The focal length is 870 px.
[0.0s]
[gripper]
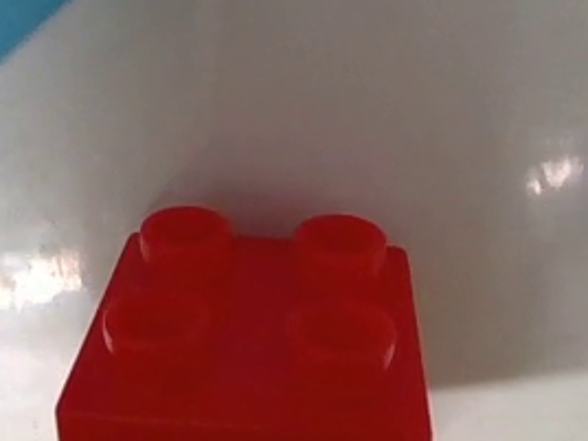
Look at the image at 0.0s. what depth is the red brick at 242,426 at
6.7cm.
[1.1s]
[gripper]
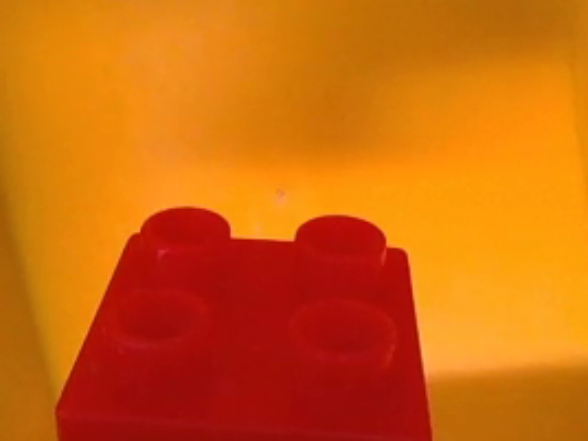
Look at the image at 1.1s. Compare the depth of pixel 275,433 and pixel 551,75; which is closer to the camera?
Pixel 275,433.
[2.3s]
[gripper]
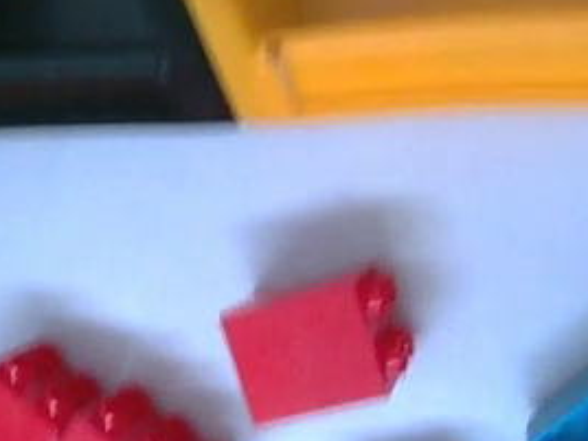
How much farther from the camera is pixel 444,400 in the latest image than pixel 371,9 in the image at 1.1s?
11.7cm.
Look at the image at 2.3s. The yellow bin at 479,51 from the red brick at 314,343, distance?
8.3cm.
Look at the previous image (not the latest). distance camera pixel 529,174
13.8cm.
